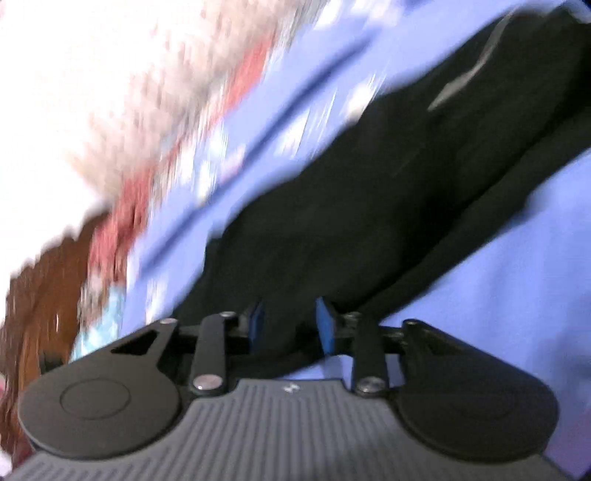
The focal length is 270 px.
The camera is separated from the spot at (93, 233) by 1.35 meters.
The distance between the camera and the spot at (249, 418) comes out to 0.05 meters.
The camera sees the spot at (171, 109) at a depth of 1.30 meters.
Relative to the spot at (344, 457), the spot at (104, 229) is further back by 1.26 meters.
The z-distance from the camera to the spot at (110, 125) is 1.31 meters.
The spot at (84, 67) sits 0.99 meters from the camera.
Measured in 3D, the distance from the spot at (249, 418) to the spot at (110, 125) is 1.80 meters.
